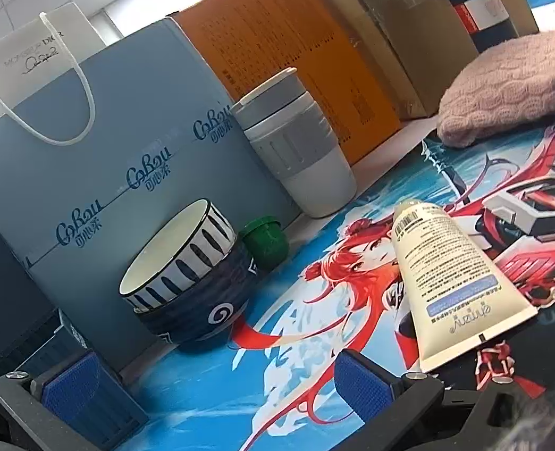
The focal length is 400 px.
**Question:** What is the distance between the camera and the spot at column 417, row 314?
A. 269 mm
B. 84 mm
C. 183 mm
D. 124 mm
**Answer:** C. 183 mm

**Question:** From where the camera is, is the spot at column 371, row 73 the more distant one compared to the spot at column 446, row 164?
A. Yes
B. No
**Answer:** A. Yes

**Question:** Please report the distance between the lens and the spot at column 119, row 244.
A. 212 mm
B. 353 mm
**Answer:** B. 353 mm

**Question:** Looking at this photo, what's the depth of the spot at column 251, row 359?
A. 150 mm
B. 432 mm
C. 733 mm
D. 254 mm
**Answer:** D. 254 mm

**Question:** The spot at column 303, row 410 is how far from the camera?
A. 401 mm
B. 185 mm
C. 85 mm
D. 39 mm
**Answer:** B. 185 mm

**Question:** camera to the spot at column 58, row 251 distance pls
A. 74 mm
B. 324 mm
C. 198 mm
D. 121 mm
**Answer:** B. 324 mm

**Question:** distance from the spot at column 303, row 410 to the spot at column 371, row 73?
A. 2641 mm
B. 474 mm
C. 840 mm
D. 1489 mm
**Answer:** B. 474 mm

